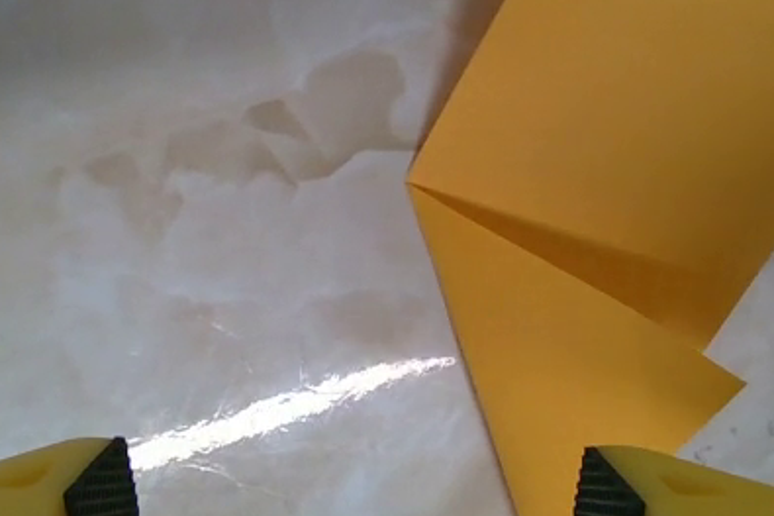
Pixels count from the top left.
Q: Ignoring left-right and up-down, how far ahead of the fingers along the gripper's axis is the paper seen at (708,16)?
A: 0.120 metres.
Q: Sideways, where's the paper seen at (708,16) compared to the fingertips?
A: Right 0.086 metres.
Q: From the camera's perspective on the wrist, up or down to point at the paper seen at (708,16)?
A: Up.
